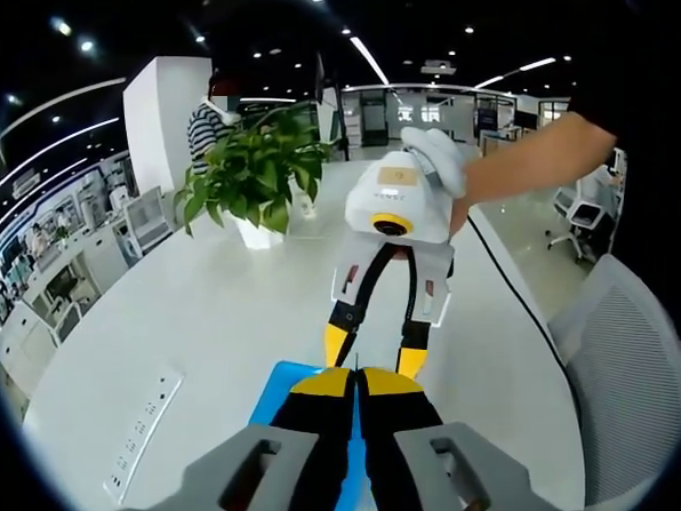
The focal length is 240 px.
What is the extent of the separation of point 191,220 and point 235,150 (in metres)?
0.18

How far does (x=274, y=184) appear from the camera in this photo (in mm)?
416

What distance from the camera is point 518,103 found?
3.74 m

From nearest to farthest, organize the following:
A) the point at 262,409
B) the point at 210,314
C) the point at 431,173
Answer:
the point at 431,173 < the point at 262,409 < the point at 210,314

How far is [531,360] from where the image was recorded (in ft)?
0.78

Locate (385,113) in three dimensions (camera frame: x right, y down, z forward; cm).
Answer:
(105.8, -347.1, 509.1)

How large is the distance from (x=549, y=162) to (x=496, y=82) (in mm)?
6410

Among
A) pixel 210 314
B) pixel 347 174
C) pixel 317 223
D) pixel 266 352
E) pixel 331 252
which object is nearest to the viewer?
pixel 266 352

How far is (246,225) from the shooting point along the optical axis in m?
0.59

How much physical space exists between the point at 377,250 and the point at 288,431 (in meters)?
0.16

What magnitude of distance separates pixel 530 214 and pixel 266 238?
126.07 inches

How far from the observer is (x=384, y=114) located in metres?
5.12

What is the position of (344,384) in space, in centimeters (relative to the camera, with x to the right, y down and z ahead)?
(0.1, 5.7, 9.5)

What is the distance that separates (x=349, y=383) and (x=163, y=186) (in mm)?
3315

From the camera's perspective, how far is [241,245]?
663 mm

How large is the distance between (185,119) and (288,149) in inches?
116.71

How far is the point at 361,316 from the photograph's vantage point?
0.643 ft

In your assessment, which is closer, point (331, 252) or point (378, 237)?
point (378, 237)

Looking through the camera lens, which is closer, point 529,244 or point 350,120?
point 529,244

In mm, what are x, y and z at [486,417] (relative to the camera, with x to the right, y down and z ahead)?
(167, 190, 195)

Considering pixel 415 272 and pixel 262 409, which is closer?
pixel 415 272

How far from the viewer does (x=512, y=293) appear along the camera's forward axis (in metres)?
0.36

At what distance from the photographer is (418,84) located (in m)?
4.44
